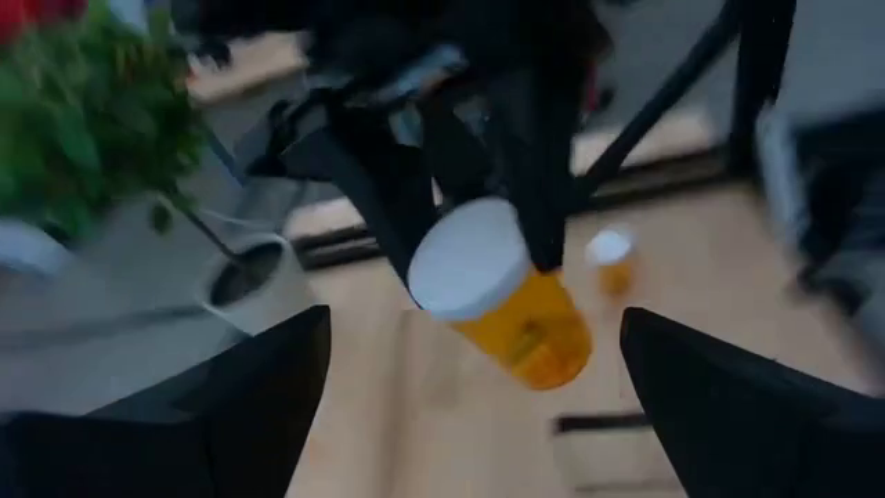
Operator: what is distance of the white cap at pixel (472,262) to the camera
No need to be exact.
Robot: 6 inches
